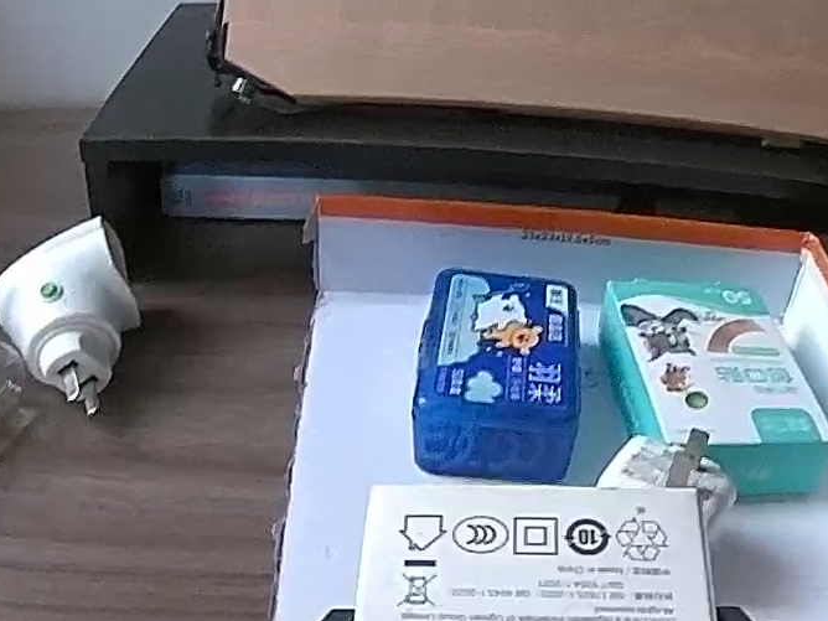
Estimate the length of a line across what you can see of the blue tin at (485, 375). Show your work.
True size ≈ 5.9 cm
Edge pixels: (416, 369), (580, 385)
Size in the image = √((580 - 416)² + (385 - 369)²) = 165 px
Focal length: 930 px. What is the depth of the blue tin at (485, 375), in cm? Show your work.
Depth = focal length × true size / size in the image = 930 × 5.9 / 165 = 33.3 cm
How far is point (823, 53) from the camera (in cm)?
42.5
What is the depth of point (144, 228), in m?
0.42
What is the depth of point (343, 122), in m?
0.38
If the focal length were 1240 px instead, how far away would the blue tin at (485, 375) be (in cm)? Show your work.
Depth = focal length × true size / size in the image = 1240 × 5.9 / 165 = 44.3 cm
